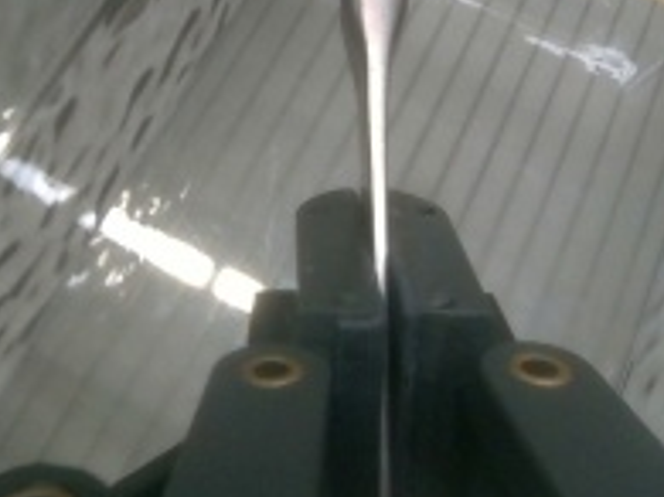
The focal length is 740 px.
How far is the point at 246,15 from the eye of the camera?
0.22 metres

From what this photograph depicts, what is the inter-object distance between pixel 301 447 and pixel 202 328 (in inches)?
5.63

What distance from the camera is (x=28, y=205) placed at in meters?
0.15

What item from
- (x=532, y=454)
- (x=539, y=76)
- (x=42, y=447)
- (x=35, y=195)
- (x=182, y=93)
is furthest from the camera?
(x=539, y=76)

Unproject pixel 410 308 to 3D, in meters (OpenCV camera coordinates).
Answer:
(0.008, 0.006, 0.078)

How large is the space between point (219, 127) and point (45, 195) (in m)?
0.07

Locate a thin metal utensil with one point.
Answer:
(372,8)

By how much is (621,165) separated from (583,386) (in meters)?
0.18

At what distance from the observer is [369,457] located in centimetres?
7.9

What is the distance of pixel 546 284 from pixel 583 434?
0.16 m

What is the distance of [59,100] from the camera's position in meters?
0.14

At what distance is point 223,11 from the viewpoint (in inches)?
8.27

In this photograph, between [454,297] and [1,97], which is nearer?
[454,297]

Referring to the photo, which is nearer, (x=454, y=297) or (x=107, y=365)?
(x=454, y=297)

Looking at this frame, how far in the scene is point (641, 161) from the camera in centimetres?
23.2

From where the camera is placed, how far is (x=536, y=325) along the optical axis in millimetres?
214

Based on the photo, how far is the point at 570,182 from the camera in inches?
8.93

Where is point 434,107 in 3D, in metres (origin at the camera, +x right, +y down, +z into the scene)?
(0.031, -0.044, 0.227)
